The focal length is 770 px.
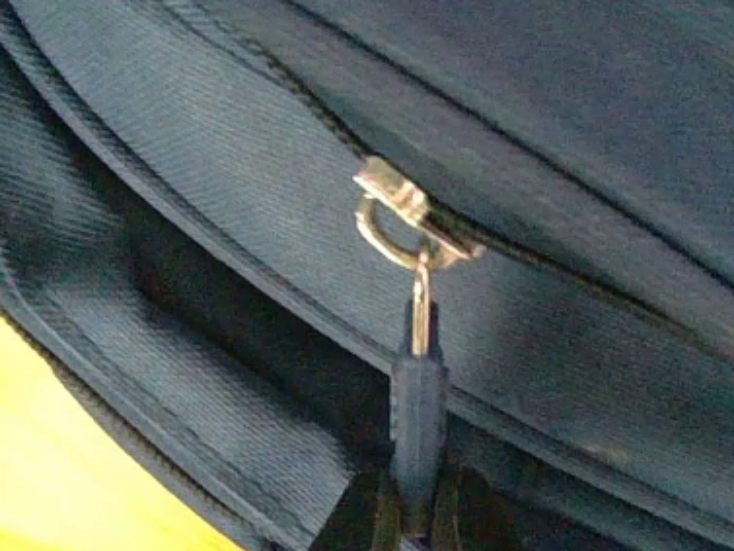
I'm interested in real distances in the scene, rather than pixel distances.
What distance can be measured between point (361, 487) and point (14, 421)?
0.534 feet

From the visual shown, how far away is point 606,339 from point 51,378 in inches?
6.40

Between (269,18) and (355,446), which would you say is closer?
(269,18)

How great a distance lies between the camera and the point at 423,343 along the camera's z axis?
3.51 inches

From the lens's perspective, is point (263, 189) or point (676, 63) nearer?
point (676, 63)

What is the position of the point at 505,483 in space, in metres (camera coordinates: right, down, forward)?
(0.021, 0.032, 0.116)

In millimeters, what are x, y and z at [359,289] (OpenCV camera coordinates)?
(-1, 2, 105)

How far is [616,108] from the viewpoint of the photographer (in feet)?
0.244

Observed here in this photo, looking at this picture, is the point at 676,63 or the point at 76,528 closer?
the point at 676,63

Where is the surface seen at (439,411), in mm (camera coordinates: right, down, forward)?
(8, 16, 89)

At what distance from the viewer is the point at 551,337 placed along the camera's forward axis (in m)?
0.098

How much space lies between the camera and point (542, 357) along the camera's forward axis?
0.330 feet

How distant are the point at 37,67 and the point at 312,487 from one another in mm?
72

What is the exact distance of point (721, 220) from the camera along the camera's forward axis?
73 millimetres

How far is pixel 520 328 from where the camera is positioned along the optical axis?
0.099 meters

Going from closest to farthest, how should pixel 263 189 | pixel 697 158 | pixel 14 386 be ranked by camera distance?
pixel 697 158
pixel 263 189
pixel 14 386

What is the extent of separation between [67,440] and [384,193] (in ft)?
0.536

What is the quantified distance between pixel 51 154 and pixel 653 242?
0.286ft

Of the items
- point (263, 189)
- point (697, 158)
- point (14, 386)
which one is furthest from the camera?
point (14, 386)

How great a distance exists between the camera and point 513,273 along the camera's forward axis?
9.5 centimetres

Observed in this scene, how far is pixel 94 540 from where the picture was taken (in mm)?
230

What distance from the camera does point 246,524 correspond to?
12.1cm
